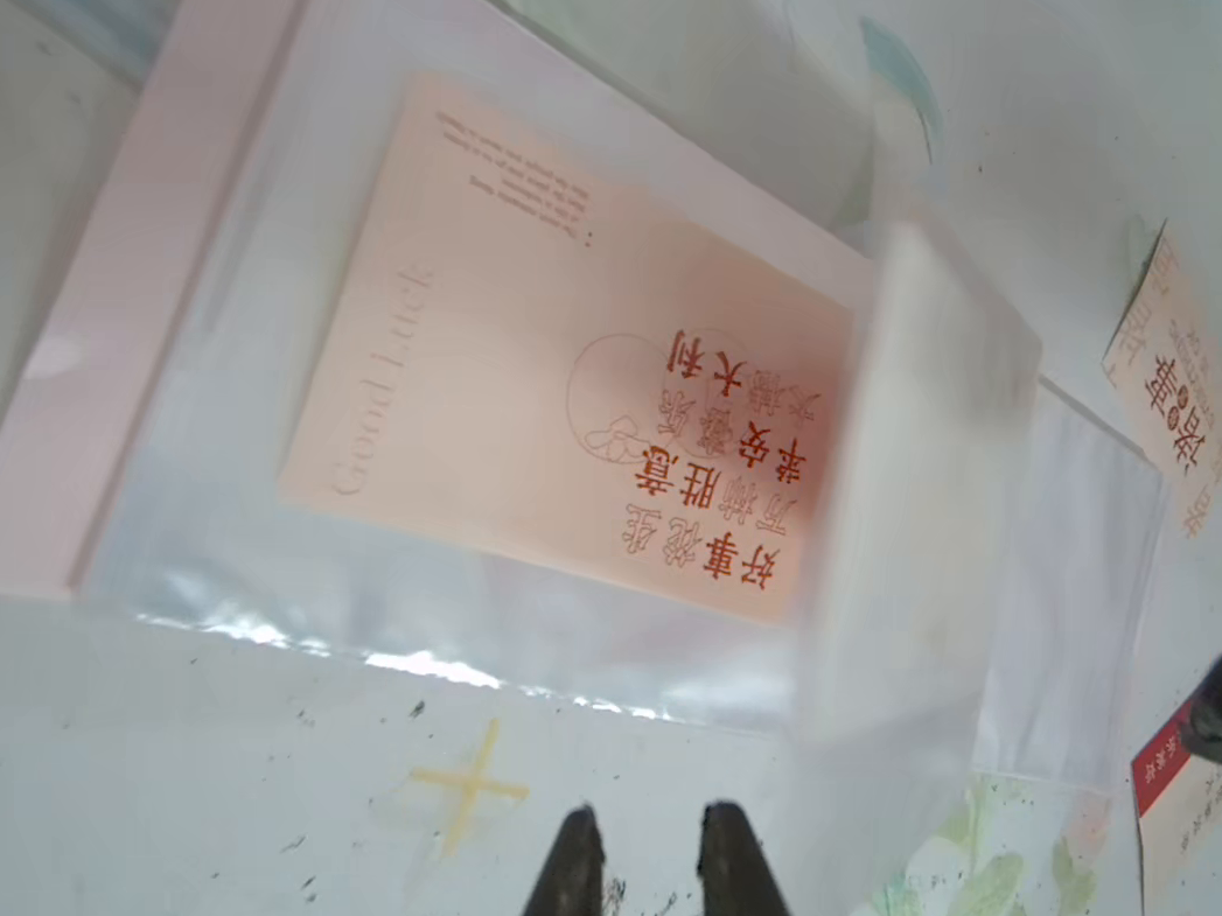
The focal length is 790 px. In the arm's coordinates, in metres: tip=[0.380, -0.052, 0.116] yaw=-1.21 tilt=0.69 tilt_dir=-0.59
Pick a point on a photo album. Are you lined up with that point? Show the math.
Photo album: pixel (111, 342)
Going straight down, the gripper lands at: (409, 610)
Error right in the image ~ -0.054 m
Error up in the image ~ 0.058 m
Image right, in the arm's axes = (cos(yaw), sin(yaw)) = (cos(-1.21), sin(-1.21)) = (0.353, -0.936)
Image up, in the arm's axes = (-sin(yaw), cos(yaw)) = (0.936, 0.353)
Move = error right * image right + error up * image up = -0.054 * (0.353, -0.936) + 0.058 * (0.936, 0.353) = (0.035, 0.071) m
Target = tip + move = (0.380, -0.052) + (0.035, 0.071) = (0.415, 0.019) m
Distance to move = sqrt(0.035**2 + 0.071**2) = 0.079 m
Lined up (within 0.02 m)? 0.079 >= 0.02, so no
